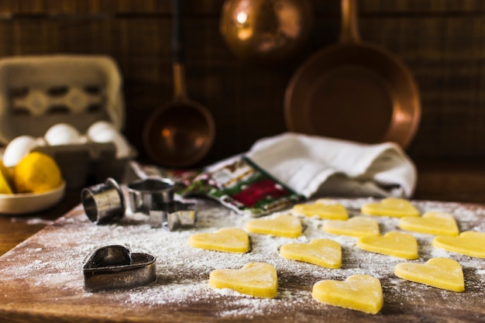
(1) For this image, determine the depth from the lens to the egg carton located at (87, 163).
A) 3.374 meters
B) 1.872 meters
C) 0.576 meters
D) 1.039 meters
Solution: D) 1.039 meters
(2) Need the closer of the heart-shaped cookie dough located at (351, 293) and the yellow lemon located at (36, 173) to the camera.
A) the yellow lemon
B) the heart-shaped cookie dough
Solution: B) the heart-shaped cookie dough
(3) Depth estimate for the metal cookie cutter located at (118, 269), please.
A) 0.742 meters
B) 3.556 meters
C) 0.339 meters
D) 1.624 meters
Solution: A) 0.742 meters
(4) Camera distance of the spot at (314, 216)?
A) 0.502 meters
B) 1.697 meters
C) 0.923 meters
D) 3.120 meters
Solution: C) 0.923 meters
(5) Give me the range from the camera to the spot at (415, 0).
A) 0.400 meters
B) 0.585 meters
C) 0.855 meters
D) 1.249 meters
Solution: D) 1.249 meters
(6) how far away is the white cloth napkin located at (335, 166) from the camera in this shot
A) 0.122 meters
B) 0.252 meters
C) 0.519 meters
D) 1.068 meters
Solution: D) 1.068 meters
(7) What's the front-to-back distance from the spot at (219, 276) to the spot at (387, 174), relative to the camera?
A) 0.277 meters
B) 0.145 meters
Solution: A) 0.277 meters
